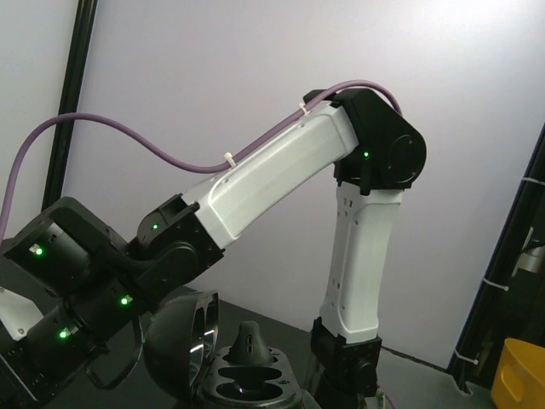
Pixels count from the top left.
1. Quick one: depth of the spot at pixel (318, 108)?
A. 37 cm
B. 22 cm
A.
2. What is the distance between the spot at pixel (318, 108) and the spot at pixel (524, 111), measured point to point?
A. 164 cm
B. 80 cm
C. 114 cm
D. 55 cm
D.
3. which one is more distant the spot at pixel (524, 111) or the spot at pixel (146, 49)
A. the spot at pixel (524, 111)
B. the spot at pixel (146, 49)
B.
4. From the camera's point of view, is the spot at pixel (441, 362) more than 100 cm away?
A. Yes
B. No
B.
